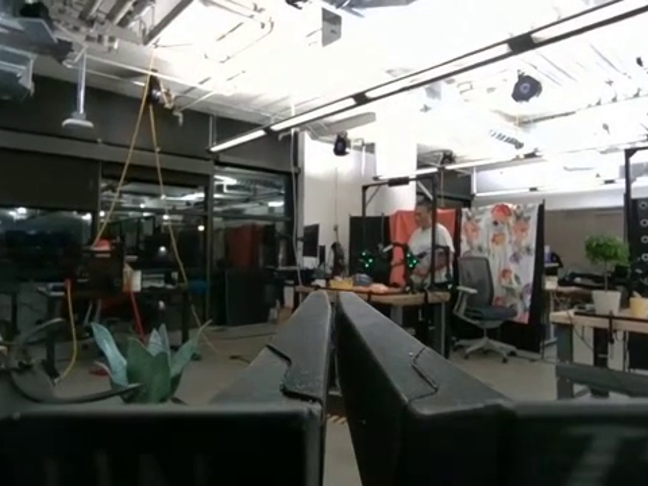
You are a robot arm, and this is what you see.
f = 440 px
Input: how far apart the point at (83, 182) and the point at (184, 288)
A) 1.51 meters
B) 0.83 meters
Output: A
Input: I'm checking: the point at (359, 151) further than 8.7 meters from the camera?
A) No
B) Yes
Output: A
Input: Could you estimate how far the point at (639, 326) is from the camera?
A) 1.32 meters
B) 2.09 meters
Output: B
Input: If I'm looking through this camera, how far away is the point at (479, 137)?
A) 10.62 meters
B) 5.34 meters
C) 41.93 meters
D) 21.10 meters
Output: B
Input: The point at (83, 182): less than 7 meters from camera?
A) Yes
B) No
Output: A
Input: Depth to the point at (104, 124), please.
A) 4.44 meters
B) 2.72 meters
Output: A
